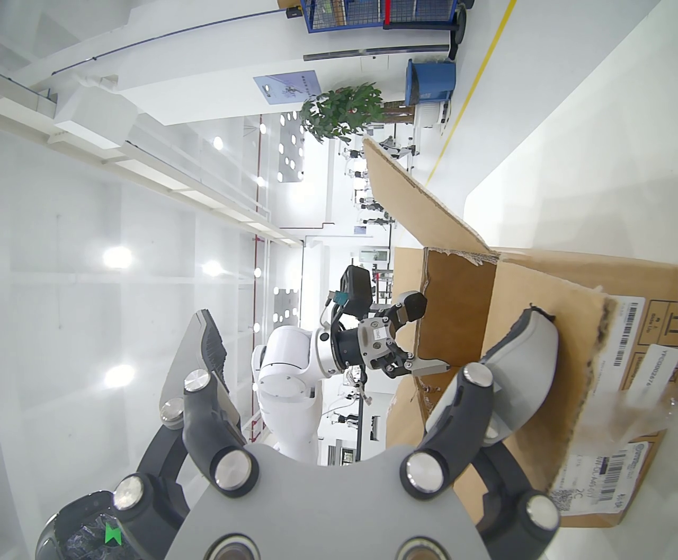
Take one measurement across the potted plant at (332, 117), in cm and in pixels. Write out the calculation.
Physical size ≈ 81.5 cm
Endpoints: (302, 125), (382, 106)
Apparent size = √((382 − 302)² + (125 − 106)²) = 82 px
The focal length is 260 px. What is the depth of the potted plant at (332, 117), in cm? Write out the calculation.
Depth = focal length × physical size / apparent size = 260 × 81.5 / 82 = 258.4 cm
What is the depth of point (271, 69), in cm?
224.9
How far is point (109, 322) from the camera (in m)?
3.297
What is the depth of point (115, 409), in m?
3.336
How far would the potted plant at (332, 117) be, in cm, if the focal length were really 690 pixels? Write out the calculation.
Depth = focal length × physical size / apparent size = 690 × 81.5 / 82 = 685.8 cm
